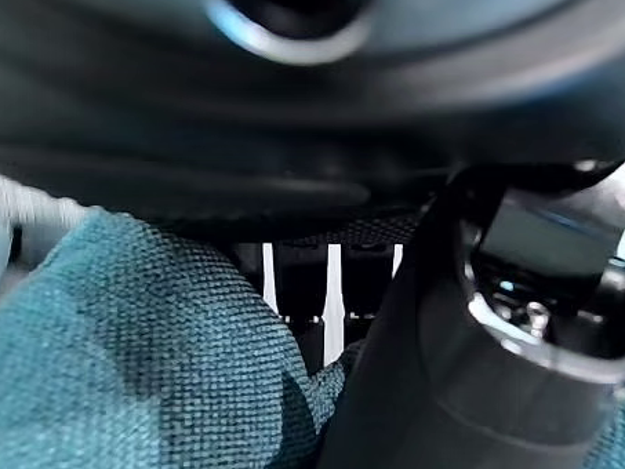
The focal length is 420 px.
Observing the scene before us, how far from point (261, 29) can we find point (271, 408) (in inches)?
2.32

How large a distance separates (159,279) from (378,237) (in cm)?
4.1

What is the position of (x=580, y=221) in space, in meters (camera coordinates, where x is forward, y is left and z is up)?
(0.056, -0.038, 0.002)

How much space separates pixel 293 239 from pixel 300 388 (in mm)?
28

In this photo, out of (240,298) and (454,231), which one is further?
(240,298)

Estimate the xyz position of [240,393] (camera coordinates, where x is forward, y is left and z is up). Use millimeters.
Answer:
(74, 13, -28)

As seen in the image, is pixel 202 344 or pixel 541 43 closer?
pixel 541 43

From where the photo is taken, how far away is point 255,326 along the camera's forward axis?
0.261 ft

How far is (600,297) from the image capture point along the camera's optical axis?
59 millimetres

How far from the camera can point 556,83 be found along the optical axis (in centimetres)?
4.8

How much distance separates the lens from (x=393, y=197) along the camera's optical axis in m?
0.069

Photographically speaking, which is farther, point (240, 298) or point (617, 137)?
point (240, 298)

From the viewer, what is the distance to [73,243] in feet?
0.299

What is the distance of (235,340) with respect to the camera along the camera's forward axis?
77 mm

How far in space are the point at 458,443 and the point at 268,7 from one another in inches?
2.39

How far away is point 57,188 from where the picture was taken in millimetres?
72

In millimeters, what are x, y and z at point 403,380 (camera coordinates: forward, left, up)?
(61, -14, -22)

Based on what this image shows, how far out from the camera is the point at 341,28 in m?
0.050

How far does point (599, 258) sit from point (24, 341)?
0.333ft

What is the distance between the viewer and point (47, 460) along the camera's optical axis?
7.4 cm
